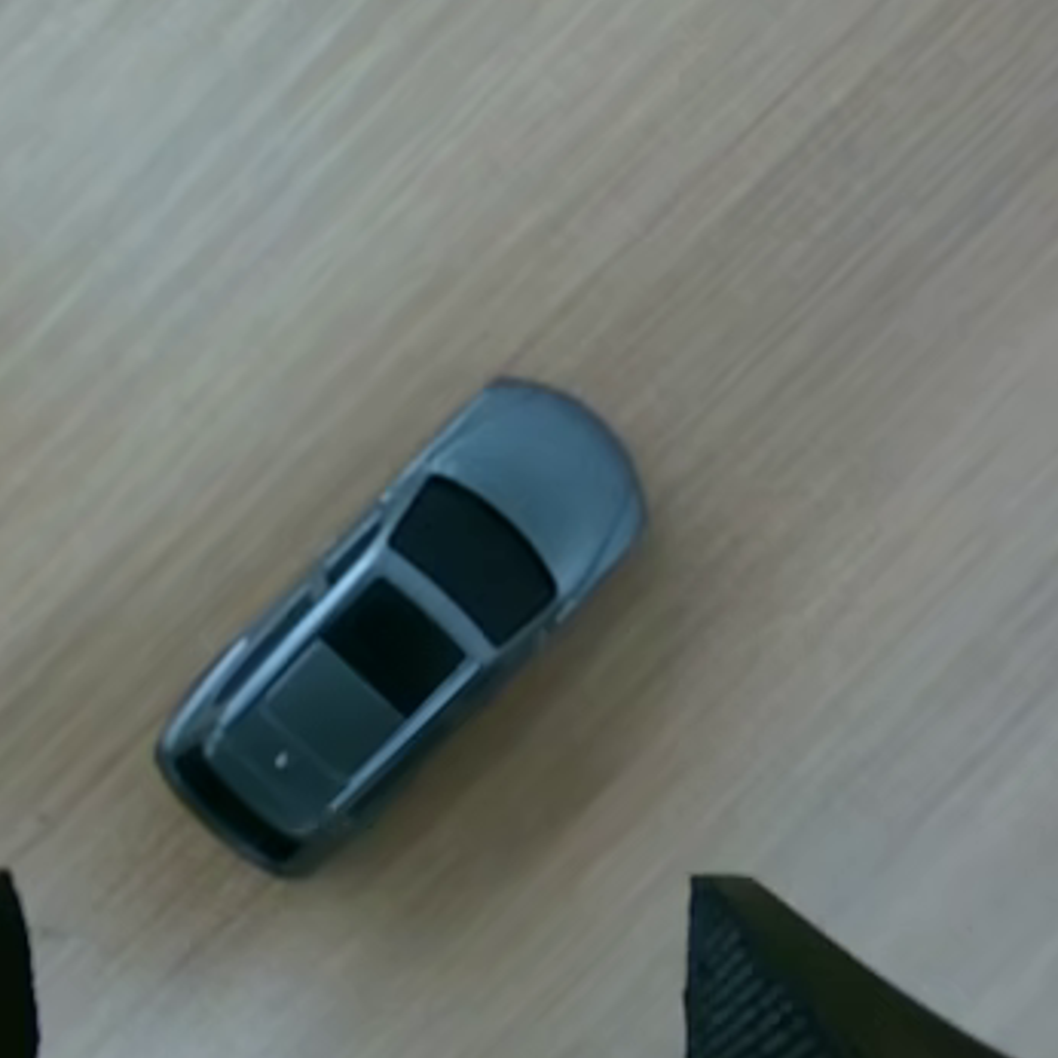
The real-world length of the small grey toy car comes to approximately 0.064 m.
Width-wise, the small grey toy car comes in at 0.024 m.
